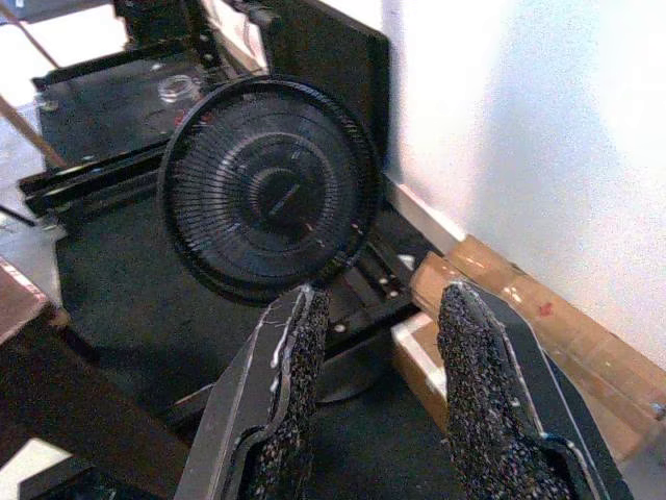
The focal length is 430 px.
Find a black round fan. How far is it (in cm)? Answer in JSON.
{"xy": [269, 176], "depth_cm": 61.4}
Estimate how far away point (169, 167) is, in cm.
55.0
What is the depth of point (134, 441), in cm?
30.1
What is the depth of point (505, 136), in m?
0.755
